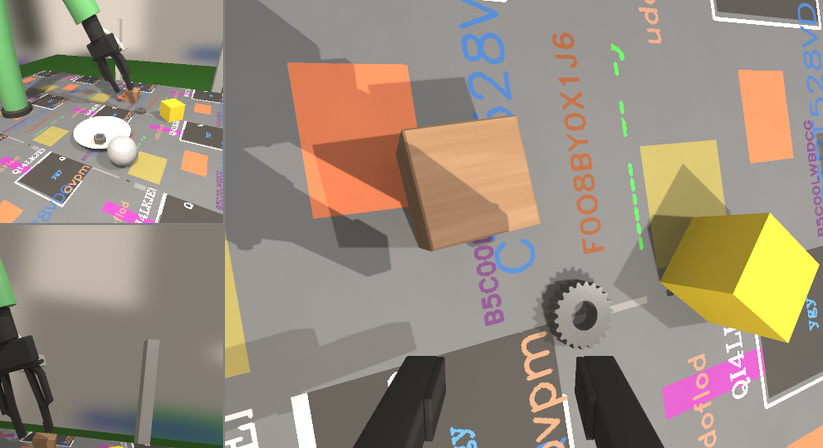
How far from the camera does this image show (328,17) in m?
0.148

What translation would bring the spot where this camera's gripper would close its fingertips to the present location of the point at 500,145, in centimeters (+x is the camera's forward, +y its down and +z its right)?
(2.0, -7.5, -0.4)

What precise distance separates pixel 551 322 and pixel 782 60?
0.249m

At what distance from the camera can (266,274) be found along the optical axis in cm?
13.7

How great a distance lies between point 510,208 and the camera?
0.430 feet

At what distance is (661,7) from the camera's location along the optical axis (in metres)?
0.215

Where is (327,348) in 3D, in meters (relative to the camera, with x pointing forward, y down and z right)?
(0.144, 0.050, -0.078)

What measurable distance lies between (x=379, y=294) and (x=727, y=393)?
0.217m

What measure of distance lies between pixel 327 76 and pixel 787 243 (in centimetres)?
22.7

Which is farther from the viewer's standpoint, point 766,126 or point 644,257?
point 766,126

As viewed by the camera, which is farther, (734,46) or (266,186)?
(734,46)

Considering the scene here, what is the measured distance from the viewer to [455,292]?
0.164 meters

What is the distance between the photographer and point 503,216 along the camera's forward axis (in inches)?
5.12

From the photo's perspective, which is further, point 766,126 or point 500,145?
point 766,126

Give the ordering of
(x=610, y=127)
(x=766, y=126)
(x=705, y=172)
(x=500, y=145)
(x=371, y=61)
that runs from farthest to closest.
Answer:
1. (x=766, y=126)
2. (x=705, y=172)
3. (x=610, y=127)
4. (x=371, y=61)
5. (x=500, y=145)

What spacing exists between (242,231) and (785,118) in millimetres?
325

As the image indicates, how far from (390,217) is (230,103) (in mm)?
70

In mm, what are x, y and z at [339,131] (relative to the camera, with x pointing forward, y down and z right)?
(148, -38, -76)

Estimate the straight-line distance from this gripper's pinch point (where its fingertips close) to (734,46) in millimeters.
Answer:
252

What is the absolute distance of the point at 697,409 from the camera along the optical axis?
0.217 meters

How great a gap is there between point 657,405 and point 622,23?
21.9 cm

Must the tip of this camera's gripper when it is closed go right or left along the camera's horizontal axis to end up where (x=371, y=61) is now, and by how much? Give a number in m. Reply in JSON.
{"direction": "left", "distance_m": 0.061}

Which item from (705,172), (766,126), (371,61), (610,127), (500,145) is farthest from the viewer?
(766,126)

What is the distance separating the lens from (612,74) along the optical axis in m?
0.201

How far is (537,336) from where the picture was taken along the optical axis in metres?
0.179

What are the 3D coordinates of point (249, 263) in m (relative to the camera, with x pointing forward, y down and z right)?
(0.135, 0.015, -0.103)
